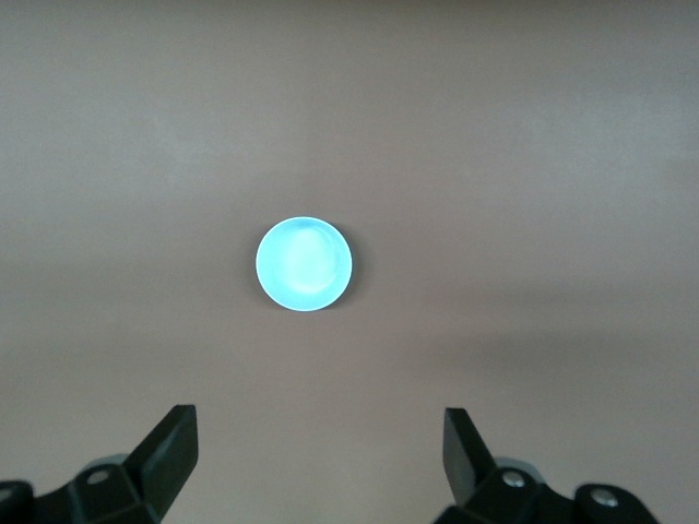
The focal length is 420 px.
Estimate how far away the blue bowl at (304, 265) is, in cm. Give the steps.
Physical span ≈ 12.3 cm
Edges: (256, 264), (353, 264)
Span in the image = 353 − 256 = 97 px
Distance = focal length × physical span ÷ span in the image = 420 × 12.3 ÷ 97 = 53.3 cm
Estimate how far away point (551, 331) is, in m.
0.578
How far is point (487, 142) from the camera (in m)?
0.545
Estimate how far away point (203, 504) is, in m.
0.626
